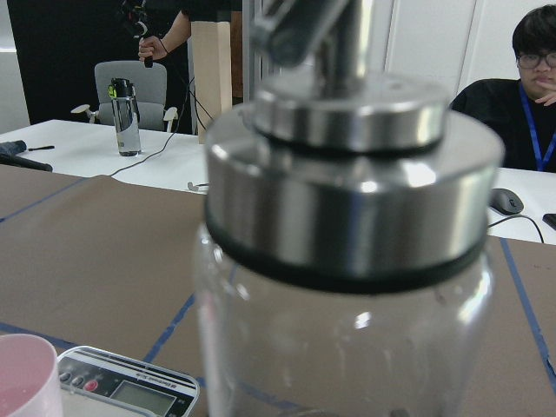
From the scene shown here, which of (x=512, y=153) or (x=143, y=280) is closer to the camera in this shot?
(x=143, y=280)

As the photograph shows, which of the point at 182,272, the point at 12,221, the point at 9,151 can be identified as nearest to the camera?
the point at 182,272

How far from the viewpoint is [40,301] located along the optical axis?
484 millimetres

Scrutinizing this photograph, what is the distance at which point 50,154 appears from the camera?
1.286m

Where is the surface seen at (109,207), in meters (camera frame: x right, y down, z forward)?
(-0.304, 0.000, 0.717)

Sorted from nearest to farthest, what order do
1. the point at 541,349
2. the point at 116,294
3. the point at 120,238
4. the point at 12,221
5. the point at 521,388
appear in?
1. the point at 521,388
2. the point at 541,349
3. the point at 116,294
4. the point at 120,238
5. the point at 12,221

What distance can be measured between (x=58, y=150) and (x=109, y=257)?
0.920m

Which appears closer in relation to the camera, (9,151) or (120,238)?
(120,238)

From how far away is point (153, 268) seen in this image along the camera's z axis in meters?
0.553

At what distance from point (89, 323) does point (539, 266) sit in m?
0.604

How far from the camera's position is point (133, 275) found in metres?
0.536

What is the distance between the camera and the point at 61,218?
675 mm

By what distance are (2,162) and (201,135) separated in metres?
0.592

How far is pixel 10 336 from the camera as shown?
26.2cm

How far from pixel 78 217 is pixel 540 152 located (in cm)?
132.2

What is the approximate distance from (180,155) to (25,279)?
0.806m

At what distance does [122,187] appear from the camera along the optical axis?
800 millimetres

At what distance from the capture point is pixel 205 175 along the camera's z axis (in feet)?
3.745

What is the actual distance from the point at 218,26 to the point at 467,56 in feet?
5.139

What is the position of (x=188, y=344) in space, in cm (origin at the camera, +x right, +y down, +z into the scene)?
(-9.6, 14.6, 42.7)

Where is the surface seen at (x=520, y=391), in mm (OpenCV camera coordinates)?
(231, 176, 381)

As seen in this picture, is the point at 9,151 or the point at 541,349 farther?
the point at 9,151

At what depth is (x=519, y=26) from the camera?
1.239 metres
